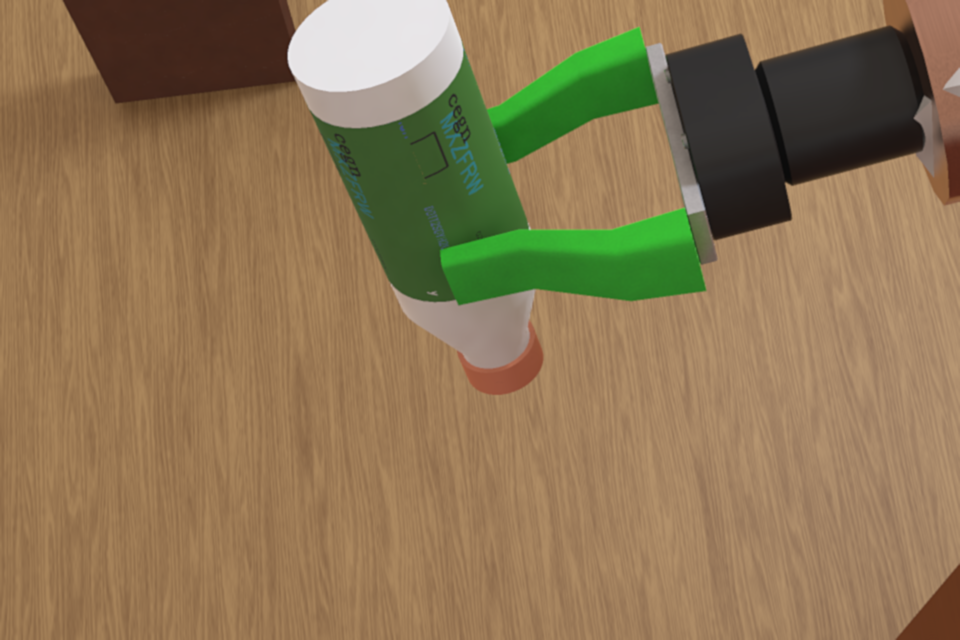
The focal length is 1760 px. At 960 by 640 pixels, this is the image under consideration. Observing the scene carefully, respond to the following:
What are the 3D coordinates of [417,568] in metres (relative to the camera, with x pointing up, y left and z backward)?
(-0.234, 0.059, -1.658)

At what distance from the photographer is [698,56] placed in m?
0.58

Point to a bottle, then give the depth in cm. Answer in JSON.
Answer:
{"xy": [419, 167], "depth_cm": 55.4}

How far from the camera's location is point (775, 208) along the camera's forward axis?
1.881 ft

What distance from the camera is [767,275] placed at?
5.732ft

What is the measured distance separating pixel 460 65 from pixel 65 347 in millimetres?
1282

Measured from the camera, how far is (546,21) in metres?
1.87

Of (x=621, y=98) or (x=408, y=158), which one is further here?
(x=621, y=98)

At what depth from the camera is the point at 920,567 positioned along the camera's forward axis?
163.3 centimetres

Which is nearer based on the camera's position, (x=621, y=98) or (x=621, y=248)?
(x=621, y=248)

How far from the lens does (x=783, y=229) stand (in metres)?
1.76

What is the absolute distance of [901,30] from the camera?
578mm

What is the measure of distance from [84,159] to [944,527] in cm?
93.8

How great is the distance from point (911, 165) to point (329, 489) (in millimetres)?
668

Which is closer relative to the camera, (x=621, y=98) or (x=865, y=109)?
(x=865, y=109)

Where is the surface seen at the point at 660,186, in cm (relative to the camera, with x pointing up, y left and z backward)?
(13.5, -18.3, -178.9)

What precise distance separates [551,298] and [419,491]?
0.770 ft

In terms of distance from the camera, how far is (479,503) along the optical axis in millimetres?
1678
